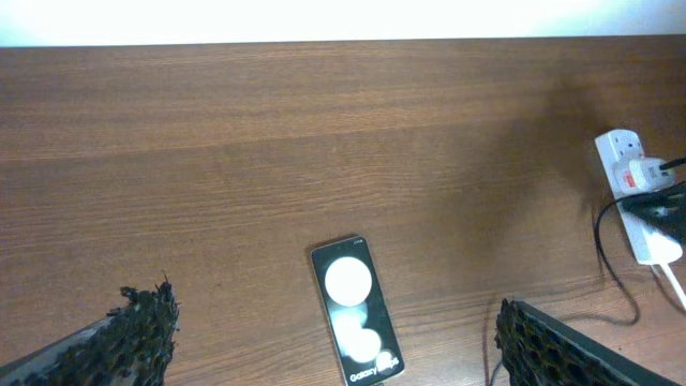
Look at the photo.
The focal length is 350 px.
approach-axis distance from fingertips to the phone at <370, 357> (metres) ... 0.21
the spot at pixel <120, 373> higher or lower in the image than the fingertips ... lower
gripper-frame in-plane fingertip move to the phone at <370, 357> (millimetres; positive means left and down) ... -31, 275
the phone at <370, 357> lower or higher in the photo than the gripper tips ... lower
